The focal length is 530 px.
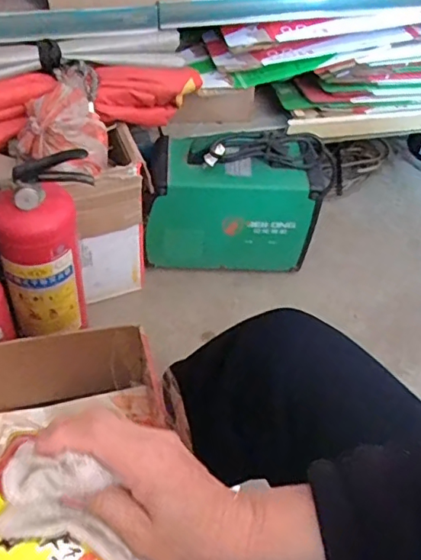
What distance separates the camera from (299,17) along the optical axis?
3.398ft

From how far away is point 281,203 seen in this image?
3.469 ft

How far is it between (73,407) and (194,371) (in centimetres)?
24.4

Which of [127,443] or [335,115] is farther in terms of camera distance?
[335,115]

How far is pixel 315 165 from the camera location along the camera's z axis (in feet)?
3.506

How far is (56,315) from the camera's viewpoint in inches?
35.18

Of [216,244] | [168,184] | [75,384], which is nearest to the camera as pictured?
[75,384]

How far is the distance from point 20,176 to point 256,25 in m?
0.618

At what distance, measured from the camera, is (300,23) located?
1.054 meters

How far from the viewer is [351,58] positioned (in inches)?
44.41

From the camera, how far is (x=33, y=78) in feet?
2.990

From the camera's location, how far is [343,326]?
1160 mm

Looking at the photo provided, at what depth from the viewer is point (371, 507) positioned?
1.127 ft

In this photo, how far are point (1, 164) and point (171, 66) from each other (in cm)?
39.9

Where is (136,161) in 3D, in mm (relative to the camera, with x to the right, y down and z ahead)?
(-133, -212, 918)

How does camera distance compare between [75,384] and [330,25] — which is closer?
[75,384]

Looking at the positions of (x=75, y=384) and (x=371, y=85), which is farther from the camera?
(x=371, y=85)

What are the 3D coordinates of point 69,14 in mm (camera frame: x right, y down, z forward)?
(-264, -496, 925)

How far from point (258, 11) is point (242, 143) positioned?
28.3 cm

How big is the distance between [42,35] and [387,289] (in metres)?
0.884

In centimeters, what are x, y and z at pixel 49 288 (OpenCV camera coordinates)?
(-25.9, 1.3, 83.6)

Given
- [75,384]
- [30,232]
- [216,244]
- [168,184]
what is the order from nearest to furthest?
[30,232], [75,384], [168,184], [216,244]

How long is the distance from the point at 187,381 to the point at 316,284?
528mm
